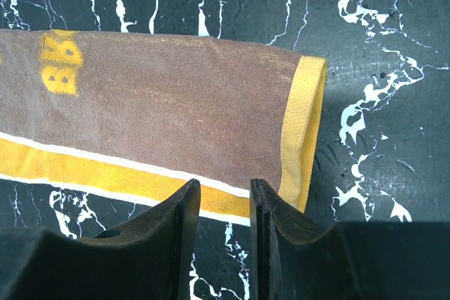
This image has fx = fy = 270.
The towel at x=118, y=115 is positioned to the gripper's left.
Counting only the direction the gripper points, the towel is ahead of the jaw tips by 0.087 m.
